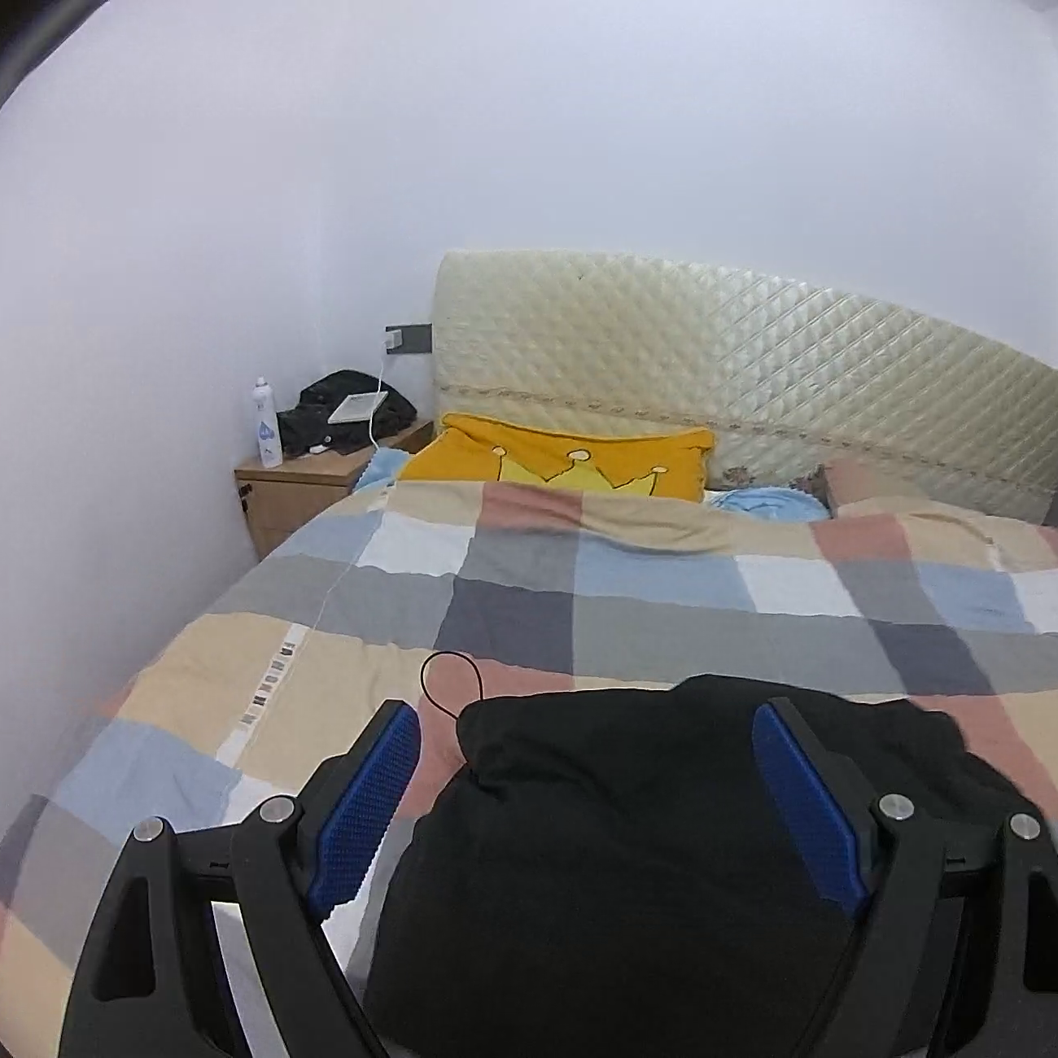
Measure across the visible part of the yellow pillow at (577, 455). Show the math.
True size ≈ 59.4 cm
Endpoints: (430, 444), (703, 465)
Size in the image = √((703 - 430)² + (465 - 444)²) = 274 px
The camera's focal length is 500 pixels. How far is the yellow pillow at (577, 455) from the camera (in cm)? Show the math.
Depth = focal length · true size / size in the image = 500 · 59.4 / 274 = 108.4 cm
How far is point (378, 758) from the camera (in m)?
0.09
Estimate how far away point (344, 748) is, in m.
0.46
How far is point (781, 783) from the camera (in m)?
0.09
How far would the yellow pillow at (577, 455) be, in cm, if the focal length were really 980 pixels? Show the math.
Depth = focal length · true size / size in the image = 980 · 59.4 / 274 = 212.5 cm
